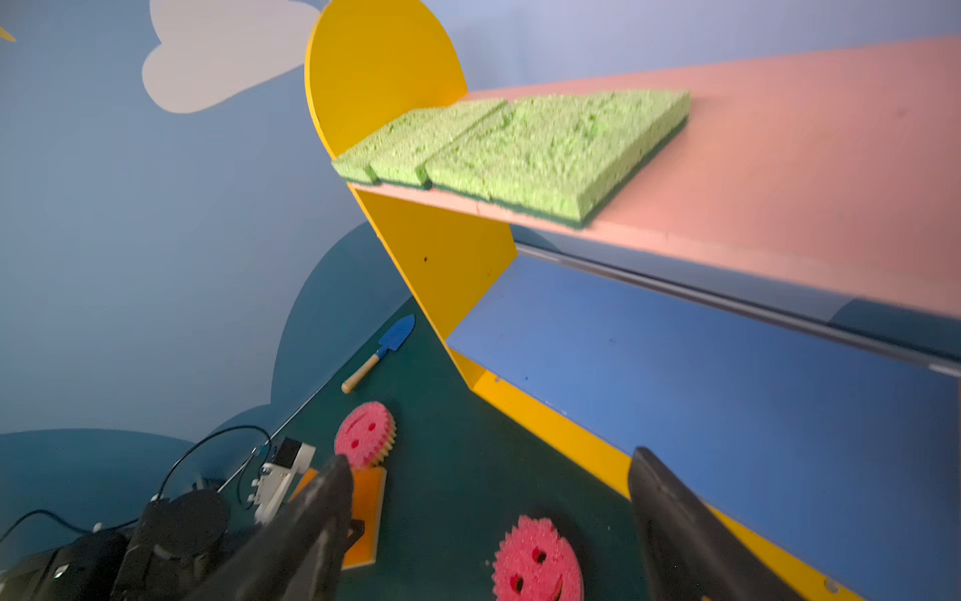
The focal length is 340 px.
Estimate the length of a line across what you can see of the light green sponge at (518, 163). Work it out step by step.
Real span ≈ 14.9 cm
Edges: (426, 169), (650, 156)
Span in the image = √((650 − 426)² + (169 − 156)²) = 224 px
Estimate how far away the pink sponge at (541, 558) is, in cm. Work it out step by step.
Real span ≈ 9.2 cm
Edges: (496, 558), (576, 558)
Span in the image = 576 − 496 = 80 px
Depth = focal length × real span / span in the image = 340 × 9.2 / 80 = 39.1 cm
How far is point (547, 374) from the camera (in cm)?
42.8
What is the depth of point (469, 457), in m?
0.533
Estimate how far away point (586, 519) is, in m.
0.428
